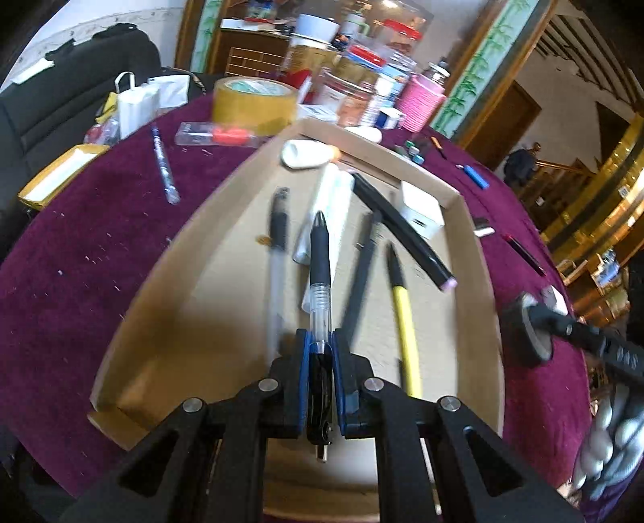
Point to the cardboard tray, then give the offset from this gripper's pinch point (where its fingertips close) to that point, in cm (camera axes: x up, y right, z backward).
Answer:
(479, 258), offset (4.6, 14.7, -6.4)

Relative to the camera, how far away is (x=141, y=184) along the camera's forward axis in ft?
0.520

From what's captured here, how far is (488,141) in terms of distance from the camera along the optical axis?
3544mm

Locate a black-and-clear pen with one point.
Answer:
(320, 266)

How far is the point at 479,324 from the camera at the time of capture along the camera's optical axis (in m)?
0.165

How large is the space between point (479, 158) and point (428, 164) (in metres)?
5.072

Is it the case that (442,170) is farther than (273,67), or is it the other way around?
(273,67)

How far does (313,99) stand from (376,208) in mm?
218

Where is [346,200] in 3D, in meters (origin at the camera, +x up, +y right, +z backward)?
(0.061, 0.023, -0.209)

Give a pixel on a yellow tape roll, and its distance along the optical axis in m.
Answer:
(254, 101), 0.218 m

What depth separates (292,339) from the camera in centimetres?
13.6

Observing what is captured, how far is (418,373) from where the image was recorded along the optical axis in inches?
5.56

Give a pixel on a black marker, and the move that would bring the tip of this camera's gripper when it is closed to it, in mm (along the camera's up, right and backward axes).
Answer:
(403, 233), offset (67, 73, -80)

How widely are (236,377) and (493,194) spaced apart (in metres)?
0.669

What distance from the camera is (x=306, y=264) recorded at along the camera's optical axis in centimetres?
16.7

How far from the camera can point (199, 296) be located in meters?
0.131

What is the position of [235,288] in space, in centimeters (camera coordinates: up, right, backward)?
(-1.1, -5.1, -14.2)

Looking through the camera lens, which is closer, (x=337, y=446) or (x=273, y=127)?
(x=337, y=446)

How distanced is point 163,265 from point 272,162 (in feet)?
0.469

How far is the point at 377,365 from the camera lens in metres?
0.142

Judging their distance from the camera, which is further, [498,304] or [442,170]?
[442,170]
